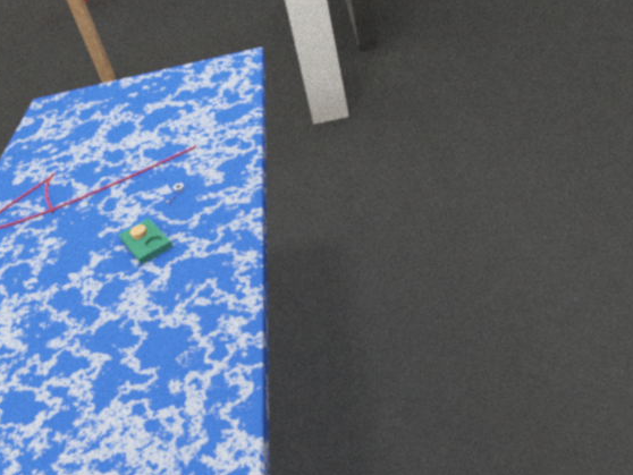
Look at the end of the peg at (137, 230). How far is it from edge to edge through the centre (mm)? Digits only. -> 24
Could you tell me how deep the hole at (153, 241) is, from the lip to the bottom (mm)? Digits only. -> 5
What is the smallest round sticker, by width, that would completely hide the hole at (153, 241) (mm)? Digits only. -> 27
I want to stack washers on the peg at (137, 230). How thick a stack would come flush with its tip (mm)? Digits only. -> 8
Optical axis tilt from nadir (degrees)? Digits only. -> 52
